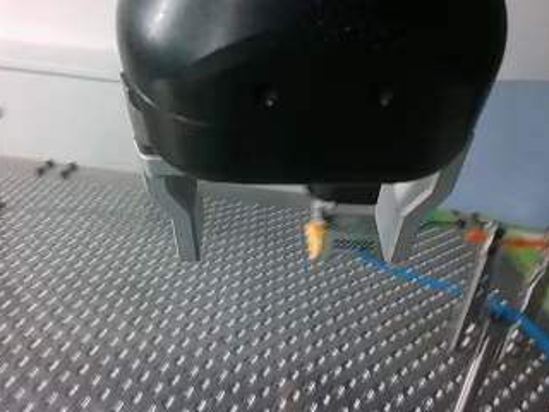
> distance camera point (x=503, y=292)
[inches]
The range from the camera to point (x=503, y=292) is 20.2 inches.
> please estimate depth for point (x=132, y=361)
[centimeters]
Measured from the camera, point (x=132, y=361) is 35.0 centimeters away.
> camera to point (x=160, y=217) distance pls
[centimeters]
Point (x=160, y=217) has a depth from the camera of 56.8 centimeters.
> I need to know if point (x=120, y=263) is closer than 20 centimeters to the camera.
no
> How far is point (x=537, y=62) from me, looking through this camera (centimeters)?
Along the camera's viewing axis, point (x=537, y=62) is 109.0 centimeters out.
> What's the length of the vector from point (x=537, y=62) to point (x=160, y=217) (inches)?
Point (x=537, y=62) and point (x=160, y=217) are 35.1 inches apart.
